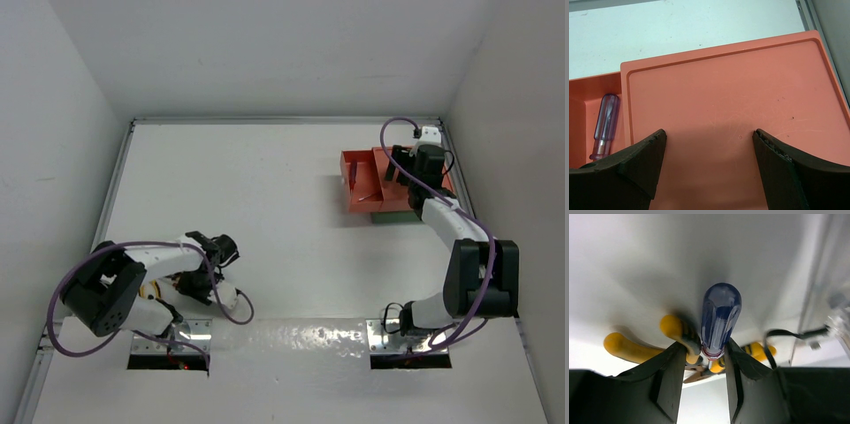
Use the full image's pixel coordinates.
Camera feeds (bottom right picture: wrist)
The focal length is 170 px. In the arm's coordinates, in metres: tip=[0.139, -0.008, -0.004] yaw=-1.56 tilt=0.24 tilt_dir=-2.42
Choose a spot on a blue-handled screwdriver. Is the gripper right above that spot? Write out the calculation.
Blue-handled screwdriver: pixel (720, 314)
Going straight down, the gripper lands at: (704, 340)
Error right in the image ≈ 0.011 m
Error up in the image ≈ 0.056 m
Image right, in the arm's axes = (cos(yaw), sin(yaw)) = (cos(-1.56), sin(-1.56)) = (0.011, -1.000)
Image up, in the arm's axes = (-sin(yaw), cos(yaw)) = (1.000, 0.011)
Move = error right * image right + error up * image up = 0.011 * (0.011, -1.000) + 0.056 * (1.000, 0.011) = (0.056, -0.010) m
New position = tip + move = (0.139, -0.008) + (0.056, -0.010) = (0.195, -0.018) m
Length of the move = sqrt(0.056^2 + (-0.010)^2) = 0.057 m
Lined up (within 0.02 m)? 0.057 >= 0.02, so no
